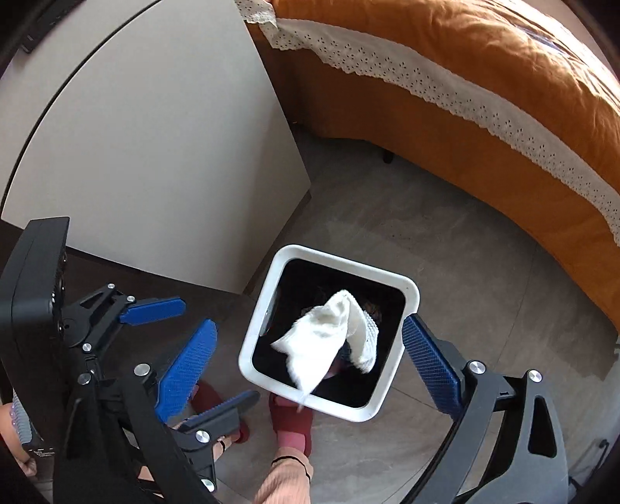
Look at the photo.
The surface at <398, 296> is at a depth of 31.3 cm.
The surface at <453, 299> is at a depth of 52.0 cm.
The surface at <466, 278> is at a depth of 52.3 cm.
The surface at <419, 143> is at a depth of 41.8 cm.
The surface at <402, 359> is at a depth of 51.2 cm.
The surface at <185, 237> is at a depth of 30.7 cm.
